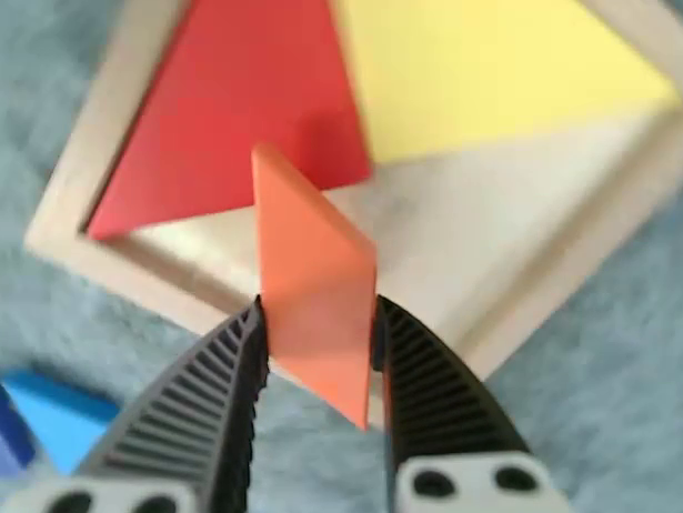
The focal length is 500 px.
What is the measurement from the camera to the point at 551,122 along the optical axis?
11.2 centimetres

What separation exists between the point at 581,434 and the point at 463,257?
0.081m

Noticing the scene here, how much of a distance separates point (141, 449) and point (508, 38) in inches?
4.08

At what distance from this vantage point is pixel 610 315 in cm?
14.6

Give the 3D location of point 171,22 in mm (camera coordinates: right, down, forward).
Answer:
(-34, -47, 102)

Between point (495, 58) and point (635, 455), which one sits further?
point (635, 455)

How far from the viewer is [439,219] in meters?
0.129

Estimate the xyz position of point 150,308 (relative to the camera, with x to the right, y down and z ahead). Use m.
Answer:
(-0.049, 0.013, 0.129)

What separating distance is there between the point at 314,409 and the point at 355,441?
0.019m

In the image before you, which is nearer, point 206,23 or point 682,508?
point 206,23

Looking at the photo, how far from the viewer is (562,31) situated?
0.104 meters

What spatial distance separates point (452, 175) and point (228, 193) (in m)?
0.055

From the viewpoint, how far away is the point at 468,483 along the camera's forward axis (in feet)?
0.234

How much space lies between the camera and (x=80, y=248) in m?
0.121

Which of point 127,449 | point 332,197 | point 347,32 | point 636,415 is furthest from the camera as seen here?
point 636,415

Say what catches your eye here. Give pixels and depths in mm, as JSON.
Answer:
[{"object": "square wooden tray", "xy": [116, 263], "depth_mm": 123}, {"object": "yellow triangle", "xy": [482, 69], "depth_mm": 106}, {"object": "red triangle", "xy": [232, 113], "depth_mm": 108}]

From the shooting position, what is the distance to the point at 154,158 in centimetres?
11.2

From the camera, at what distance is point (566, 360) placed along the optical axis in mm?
153
